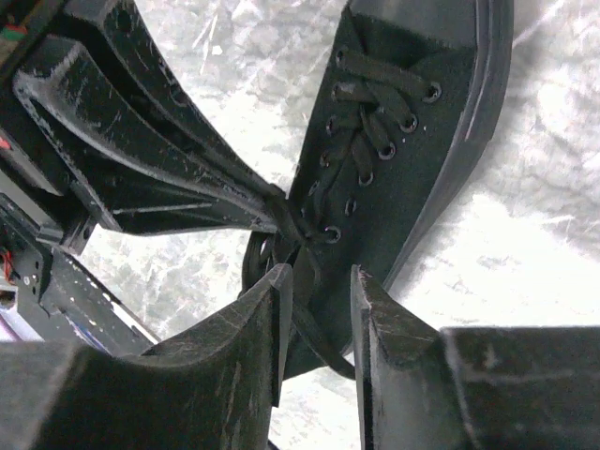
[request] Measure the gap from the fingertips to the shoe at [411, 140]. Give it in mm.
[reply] 82 mm.
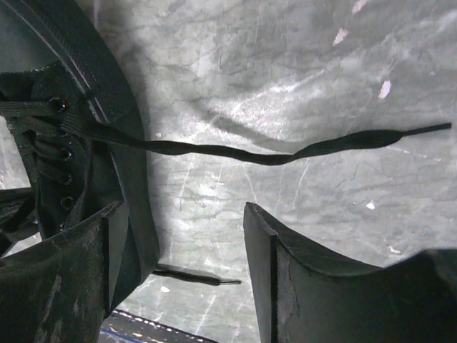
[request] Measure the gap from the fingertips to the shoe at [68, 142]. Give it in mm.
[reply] 86 mm.
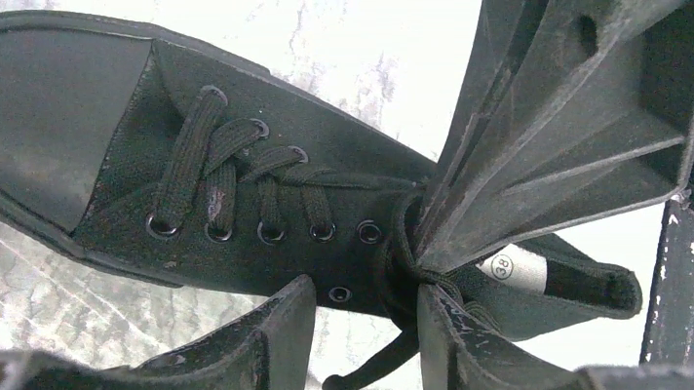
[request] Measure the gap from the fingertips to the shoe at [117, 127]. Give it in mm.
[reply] 91 mm.
